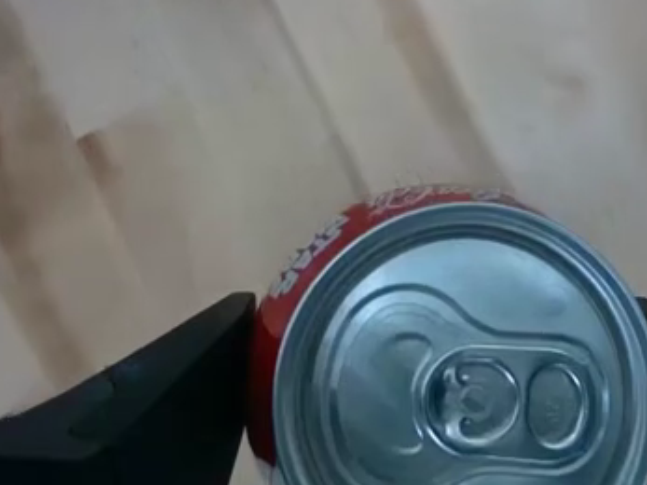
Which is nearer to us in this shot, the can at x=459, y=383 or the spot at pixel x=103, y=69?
The can at x=459, y=383
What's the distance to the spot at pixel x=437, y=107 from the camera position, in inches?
~7.9 inches
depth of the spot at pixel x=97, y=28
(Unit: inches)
~8.9 inches
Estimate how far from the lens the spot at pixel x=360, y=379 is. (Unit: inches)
~2.8 inches
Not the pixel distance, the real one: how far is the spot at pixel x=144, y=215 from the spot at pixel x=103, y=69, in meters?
~0.056 meters
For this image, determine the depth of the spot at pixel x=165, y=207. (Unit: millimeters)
~224 millimeters
